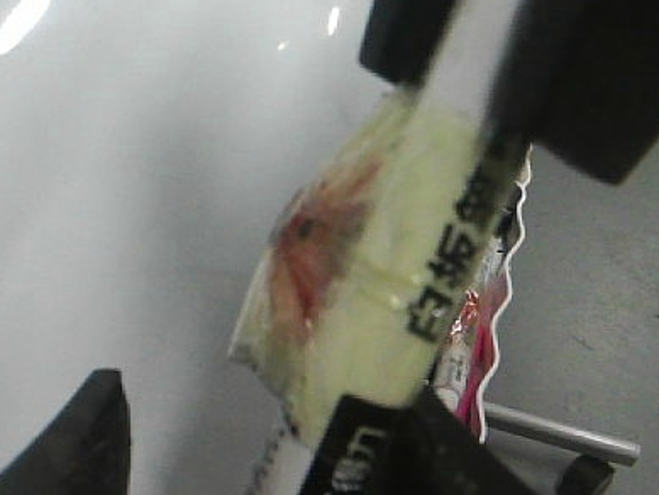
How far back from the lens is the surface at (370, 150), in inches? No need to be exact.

Roughly 4 inches

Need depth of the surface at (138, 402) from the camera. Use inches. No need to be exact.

Roughly 7 inches

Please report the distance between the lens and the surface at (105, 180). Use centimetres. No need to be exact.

Roughly 19 centimetres

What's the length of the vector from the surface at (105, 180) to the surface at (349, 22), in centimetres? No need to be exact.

Roughly 11 centimetres

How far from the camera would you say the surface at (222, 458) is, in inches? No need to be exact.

Roughly 8 inches

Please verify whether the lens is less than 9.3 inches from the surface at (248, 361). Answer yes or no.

Yes

